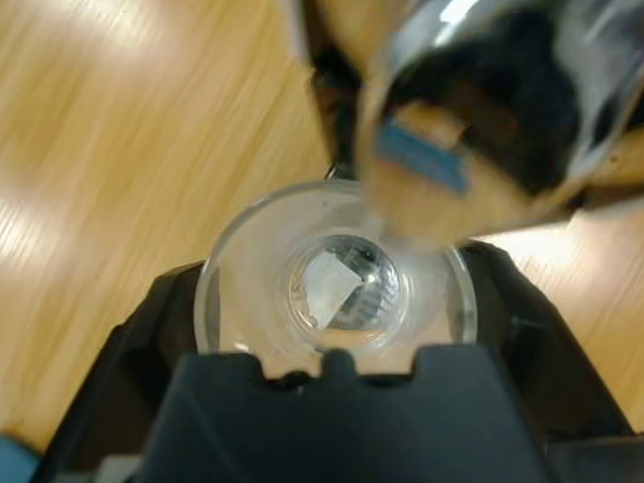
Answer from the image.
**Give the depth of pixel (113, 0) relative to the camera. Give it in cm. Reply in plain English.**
The depth is 24.3 centimeters.

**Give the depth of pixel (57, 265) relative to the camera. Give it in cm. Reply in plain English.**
The depth is 22.9 centimeters.

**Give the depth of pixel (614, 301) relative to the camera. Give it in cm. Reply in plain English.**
The depth is 20.2 centimeters.

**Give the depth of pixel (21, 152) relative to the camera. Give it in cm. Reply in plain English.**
The depth is 23.8 centimeters.

